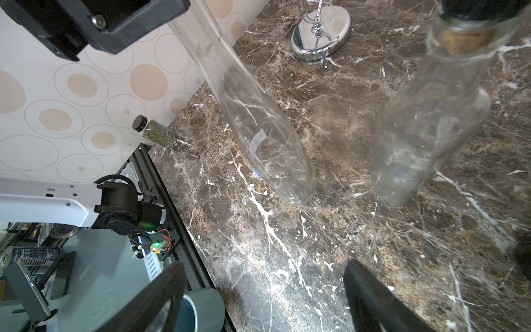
Operator: Report the distance the bottle near [434, 114] lies ahead of the fingertips along the gripper's heading.
Robot: Estimated 5.7 centimeters.
Operator: What lateral correction lines the TCP up with the bottle near [434, 114]?
Robot: It comes to 10.7 centimeters to the right.
Operator: For alignment with the bottle near [434, 114], how much vertical motion in the tool frame does the gripper need?
Robot: You need 6.2 centimeters up.
